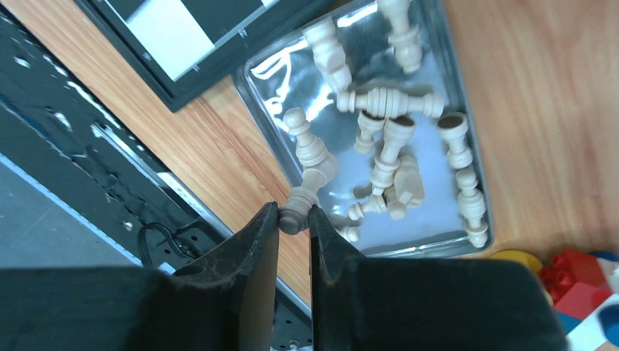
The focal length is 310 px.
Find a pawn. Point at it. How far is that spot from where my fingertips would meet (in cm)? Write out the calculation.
Where the fingertips would meet: pixel (293, 211), depth ≈ 14.9 cm
Pawn: pixel (374, 205), depth ≈ 21.6 cm
Forward = object depth − fingertip depth = 21.6 − 14.9 = 6.7 cm
Right of the fingertips ≈ 5.3 cm
Down from the fingertips ≈ 0.4 cm
Total distance = √(forward² + right² + down²) = √(6.7² + 5.3² + 0.4²) = 8.6 cm
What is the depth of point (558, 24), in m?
0.155
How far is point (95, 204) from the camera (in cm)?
28.3
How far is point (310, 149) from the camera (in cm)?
15.3
